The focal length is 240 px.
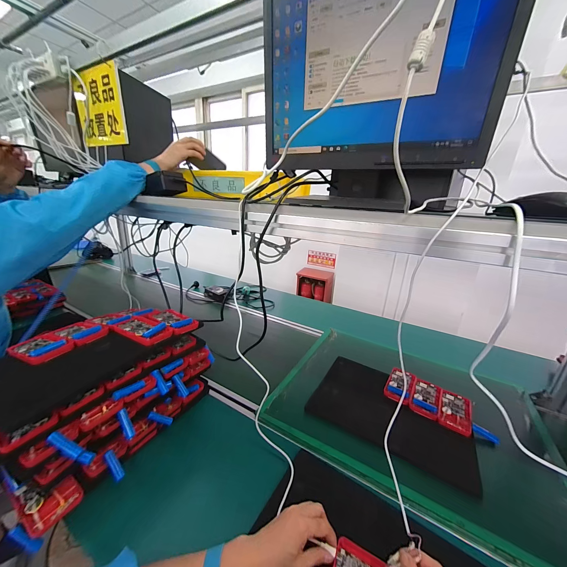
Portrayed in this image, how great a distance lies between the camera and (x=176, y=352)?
0.541m

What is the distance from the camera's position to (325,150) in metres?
0.445

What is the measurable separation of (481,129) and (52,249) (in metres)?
0.827

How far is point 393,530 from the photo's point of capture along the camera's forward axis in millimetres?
363

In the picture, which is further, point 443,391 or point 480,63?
point 443,391

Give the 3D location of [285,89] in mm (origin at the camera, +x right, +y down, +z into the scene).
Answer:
(4, -354, 442)

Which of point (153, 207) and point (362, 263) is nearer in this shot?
point (153, 207)

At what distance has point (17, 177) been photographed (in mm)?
653

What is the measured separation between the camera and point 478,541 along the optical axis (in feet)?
1.238

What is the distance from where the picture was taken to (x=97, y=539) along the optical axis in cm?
39.0

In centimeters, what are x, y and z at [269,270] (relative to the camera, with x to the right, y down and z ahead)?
(-14.5, -13.6, 249.3)

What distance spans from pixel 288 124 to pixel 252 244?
0.390 m

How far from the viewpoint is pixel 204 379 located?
64.7 cm

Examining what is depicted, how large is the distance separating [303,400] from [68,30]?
1.913m

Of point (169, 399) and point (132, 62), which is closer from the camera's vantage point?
point (169, 399)

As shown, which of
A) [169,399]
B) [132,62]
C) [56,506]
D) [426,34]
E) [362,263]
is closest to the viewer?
[426,34]

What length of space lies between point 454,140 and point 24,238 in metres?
0.807

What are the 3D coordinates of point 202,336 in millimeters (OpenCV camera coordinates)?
(-350, 228, 1045)

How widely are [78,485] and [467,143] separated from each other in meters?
0.797

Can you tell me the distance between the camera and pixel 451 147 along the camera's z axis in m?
0.356

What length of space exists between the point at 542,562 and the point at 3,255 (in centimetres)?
106.1

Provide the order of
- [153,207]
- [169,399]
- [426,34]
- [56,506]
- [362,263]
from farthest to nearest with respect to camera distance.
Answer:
[362,263], [153,207], [169,399], [56,506], [426,34]

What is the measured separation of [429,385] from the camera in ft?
2.183
